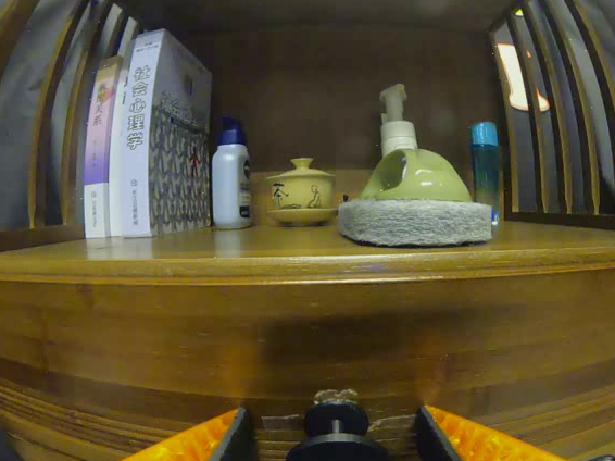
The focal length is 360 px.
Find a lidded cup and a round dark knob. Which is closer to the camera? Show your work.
Lidded cup: at (300, 187), depth: about 35.9 cm
Round dark knob: at (338, 453), depth: about 10.9 cm
Compare the depths: 10.9 < 35.9
Closer: round dark knob
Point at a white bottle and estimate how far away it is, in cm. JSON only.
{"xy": [229, 179], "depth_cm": 35.5}
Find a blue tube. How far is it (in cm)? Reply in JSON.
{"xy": [485, 158], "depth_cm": 38.1}
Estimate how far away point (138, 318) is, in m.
0.14
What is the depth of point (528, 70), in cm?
35.0
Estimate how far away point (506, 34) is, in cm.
38.3
